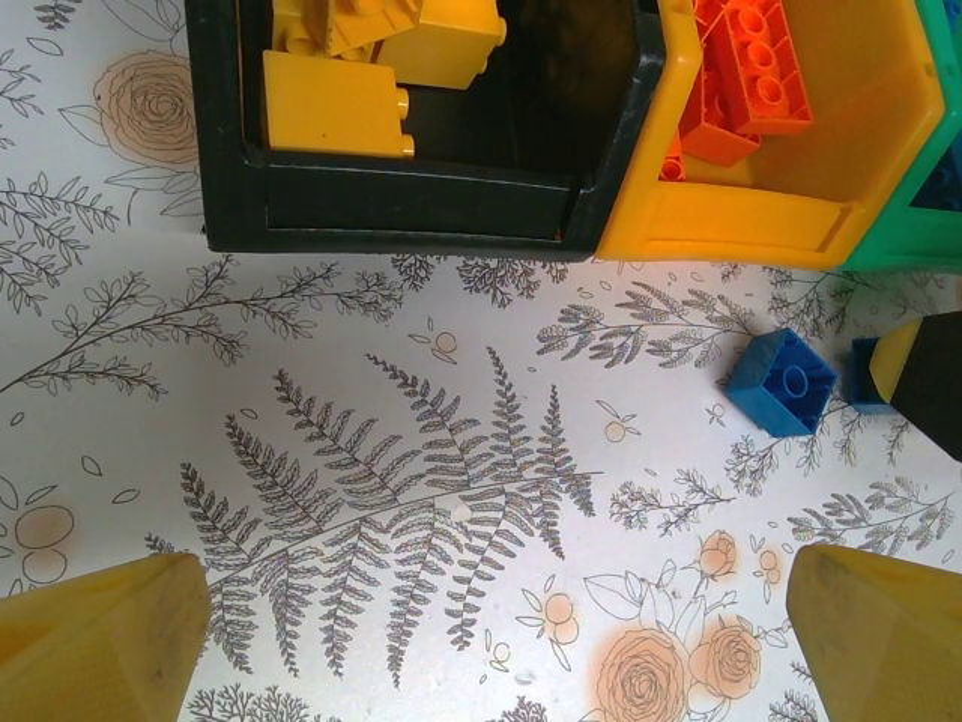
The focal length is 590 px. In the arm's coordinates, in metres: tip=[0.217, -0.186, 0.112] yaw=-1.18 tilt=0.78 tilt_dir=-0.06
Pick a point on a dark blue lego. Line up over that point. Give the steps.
Dark blue lego: pixel (779, 384)
Where the gripper would land: (371, 541)
Gap right in the picture ≈ 0.155 m
Gap up in the picture ≈ 0.055 m
Picture right, in the arm's axes = (cos(yaw), sin(yaw)) = (cos(-1.18), sin(-1.18)) = (0.381, -0.925)
Picture up, in the arm's axes = (-sin(yaw), cos(yaw)) = (0.925, 0.381)
Move = gap right · picture right + gap up · picture up = 0.155 · (0.381, -0.925) + 0.055 · (0.925, 0.381) = (0.110, -0.122) m
Goal = tip + move = (0.217, -0.186) + (0.110, -0.122) = (0.327, -0.308) m
Distance to move = √(0.110² + (-0.122)²) = 0.164 m
Already lined up (within 0.02 m)? 0.164 ≥ 0.02, so no
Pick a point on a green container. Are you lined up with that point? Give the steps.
Green container: pixel (910, 236)
Where the gripper would land: (371, 541)
Gap right in the picture ≈ 0.215 m
Gap up in the picture ≈ 0.118 m
Picture right, in the arm's axes = (cos(yaw), sin(yaw)) = (cos(-1.18), sin(-1.18)) = (0.381, -0.925)
Picture up, in the arm's axes = (-sin(yaw), cos(yaw)) = (0.925, 0.381)
Move = gap right · picture right + gap up · picture up = 0.215 · (0.381, -0.925) + 0.118 · (0.925, 0.381) = (0.191, -0.154) m
Goal = tip + move = (0.217, -0.186) + (0.191, -0.154) = (0.408, -0.340) m
Distance to move = √(0.191² + (-0.154)²) = 0.245 m
Lined up (within 0.02 m)? 0.245 ≥ 0.02, so no
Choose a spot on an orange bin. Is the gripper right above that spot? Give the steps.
Orange bin: pixel (797, 203)
Where the gripper would land: (371, 541)
Gap right in the picture ≈ 0.145 m
Gap up in the picture ≈ 0.119 m
Picture right, in the arm's axes = (cos(yaw), sin(yaw)) = (cos(-1.18), sin(-1.18)) = (0.381, -0.925)
Picture up, in the arm's axes = (-sin(yaw), cos(yaw)) = (0.925, 0.381)
Move = gap right · picture right + gap up · picture up = 0.145 · (0.381, -0.925) + 0.119 · (0.925, 0.381) = (0.165, -0.089) m
Goal = tip + move = (0.217, -0.186) + (0.165, -0.089) = (0.382, -0.275) m
Distance to move = √(0.165² + (-0.089)²) = 0.187 m
Lined up (within 0.02 m)? 0.187 ≥ 0.02, so no
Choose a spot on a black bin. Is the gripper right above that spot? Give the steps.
Black bin: pixel (516, 173)
Where the gripper would land: (371, 541)
Gap right in the picture ≈ 0.030 m
Gap up in the picture ≈ 0.107 m
Picture right, in the arm's axes = (cos(yaw), sin(yaw)) = (cos(-1.18), sin(-1.18)) = (0.381, -0.925)
Picture up, in the arm's axes = (-sin(yaw), cos(yaw)) = (0.925, 0.381)
Move = gap right · picture right + gap up · picture up = 0.030 · (0.381, -0.925) + 0.107 · (0.925, 0.381) = (0.110, 0.013) m
Goal = tip + move = (0.217, -0.186) + (0.110, 0.013) = (0.327, -0.173) m
Distance to move = √(0.110² + 0.013²) = 0.111 m
Lined up (within 0.02 m)? 0.111 ≥ 0.02, so no
